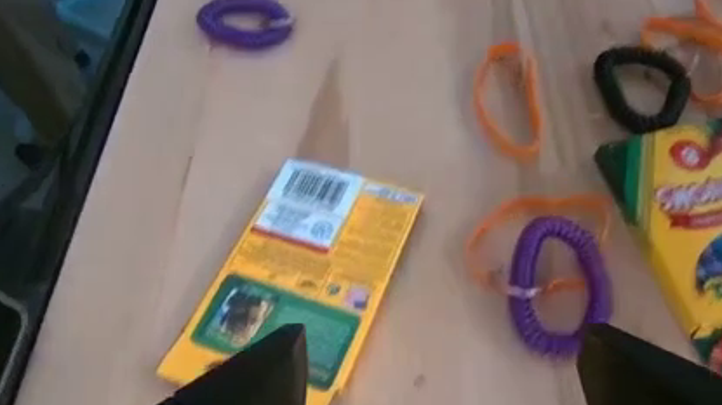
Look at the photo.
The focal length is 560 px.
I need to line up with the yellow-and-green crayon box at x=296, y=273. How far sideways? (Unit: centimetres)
5.6 to the left

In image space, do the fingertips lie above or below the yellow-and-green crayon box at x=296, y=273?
below

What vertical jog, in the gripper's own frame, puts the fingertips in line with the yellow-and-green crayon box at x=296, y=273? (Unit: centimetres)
4.1 down

